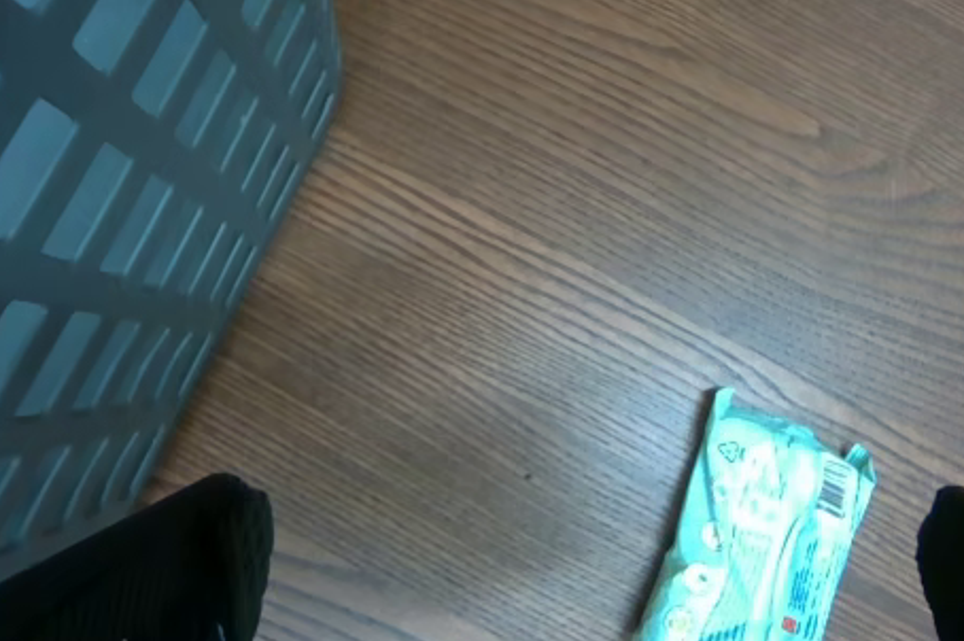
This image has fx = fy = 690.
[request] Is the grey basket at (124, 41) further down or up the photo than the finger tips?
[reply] up
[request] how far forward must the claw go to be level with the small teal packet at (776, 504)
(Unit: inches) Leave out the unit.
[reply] 5.8
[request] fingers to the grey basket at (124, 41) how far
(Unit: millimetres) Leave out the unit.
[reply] 130
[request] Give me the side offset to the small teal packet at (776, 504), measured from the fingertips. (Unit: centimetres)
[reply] right: 8.1
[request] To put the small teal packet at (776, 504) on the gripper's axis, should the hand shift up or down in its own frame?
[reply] down
